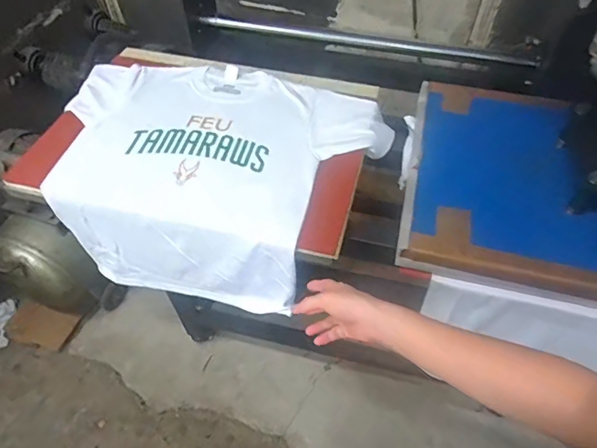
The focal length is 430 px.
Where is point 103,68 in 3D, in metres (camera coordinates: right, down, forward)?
(-0.430, -0.343, 0.956)

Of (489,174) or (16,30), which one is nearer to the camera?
(489,174)

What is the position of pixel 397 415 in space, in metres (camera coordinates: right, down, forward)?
(0.291, 0.560, 1.265)

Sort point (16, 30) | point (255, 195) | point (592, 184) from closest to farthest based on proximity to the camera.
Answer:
1. point (592, 184)
2. point (255, 195)
3. point (16, 30)

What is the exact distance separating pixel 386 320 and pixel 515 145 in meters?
0.442

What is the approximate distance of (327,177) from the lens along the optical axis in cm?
77.2

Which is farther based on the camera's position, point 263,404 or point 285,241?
point 263,404

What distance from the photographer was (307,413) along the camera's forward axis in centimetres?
126.1

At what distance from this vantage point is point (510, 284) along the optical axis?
23.88 inches

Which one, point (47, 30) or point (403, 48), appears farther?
point (47, 30)

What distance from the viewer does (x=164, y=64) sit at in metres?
0.967

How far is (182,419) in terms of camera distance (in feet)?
4.183

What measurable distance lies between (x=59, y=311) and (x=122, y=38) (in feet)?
3.005

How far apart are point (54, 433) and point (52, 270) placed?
494 mm

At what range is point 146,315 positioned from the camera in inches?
56.56

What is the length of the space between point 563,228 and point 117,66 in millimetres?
934

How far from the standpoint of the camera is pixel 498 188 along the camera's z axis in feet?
2.489

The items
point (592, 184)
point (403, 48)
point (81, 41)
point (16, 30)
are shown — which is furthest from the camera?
point (81, 41)

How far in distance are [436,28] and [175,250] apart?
3.119ft

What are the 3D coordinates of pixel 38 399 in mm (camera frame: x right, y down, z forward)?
(-794, 535, 1321)

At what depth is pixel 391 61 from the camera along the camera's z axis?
3.292ft

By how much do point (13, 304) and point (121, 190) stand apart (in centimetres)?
108.9

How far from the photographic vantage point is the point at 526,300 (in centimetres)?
61.6
